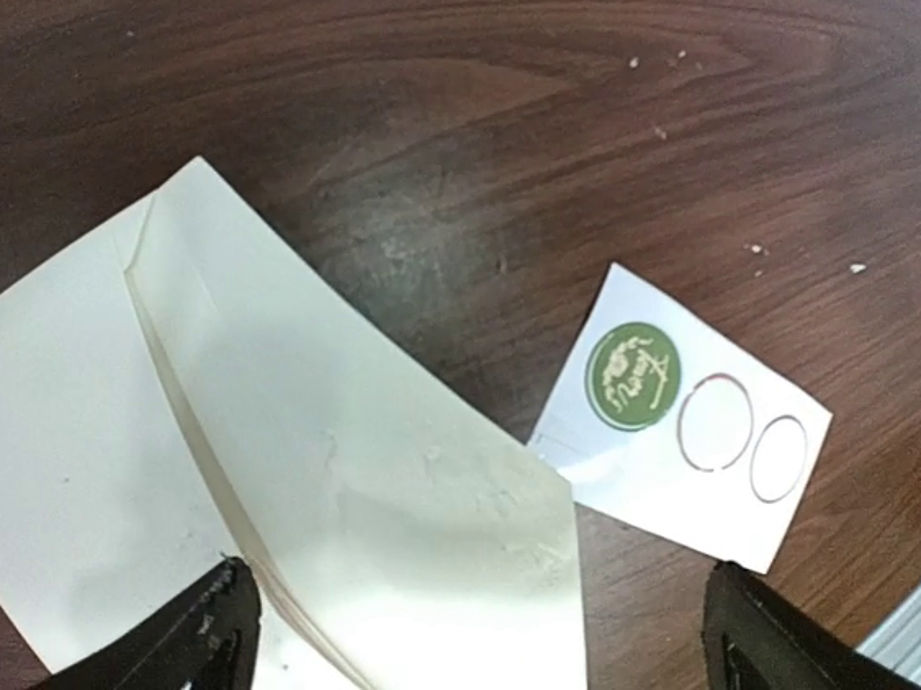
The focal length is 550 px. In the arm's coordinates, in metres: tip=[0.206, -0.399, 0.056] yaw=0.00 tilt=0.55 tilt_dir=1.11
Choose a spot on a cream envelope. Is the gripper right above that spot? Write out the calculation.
Cream envelope: pixel (169, 403)
Where the gripper would land: (431, 520)
Error right in the picture ≈ -0.069 m
Error up in the picture ≈ 0.031 m
Picture right, in the arm's axes = (cos(yaw), sin(yaw)) = (cos(0.00), sin(0.00)) = (1.000, 0.000)
Picture up, in the arm's axes = (-sin(yaw), cos(yaw)) = (0.000, 1.000)
Move = error right · picture right + error up · picture up = -0.069 · (1.000, 0.000) + 0.031 · (0.000, 1.000) = (-0.069, 0.031) m
Goal = tip + move = (0.206, -0.399) + (-0.069, 0.031) = (0.137, -0.368) m
Length of the move = √((-0.069)² + 0.031²) = 0.076 m
Lined up (within 0.02 m)? 0.076 ≥ 0.02, so no
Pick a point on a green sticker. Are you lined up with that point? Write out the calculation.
Green sticker: pixel (633, 363)
Where the gripper would land: (431, 520)
Error right in the picture ≈ 0.060 m
Error up in the picture ≈ 0.042 m
Picture right, in the arm's axes = (cos(yaw), sin(yaw)) = (cos(0.00), sin(0.00)) = (1.000, 0.000)
Picture up, in the arm's axes = (-sin(yaw), cos(yaw)) = (0.000, 1.000)
Move = error right · picture right + error up · picture up = 0.060 · (1.000, 0.000) + 0.042 · (0.000, 1.000) = (0.060, 0.042) m
Goal = tip + move = (0.206, -0.399) + (0.060, 0.042) = (0.266, -0.357) m
Length of the move = √(0.060² + 0.042²) = 0.073 m
Lined up (within 0.02 m)? 0.073 ≥ 0.02, so no
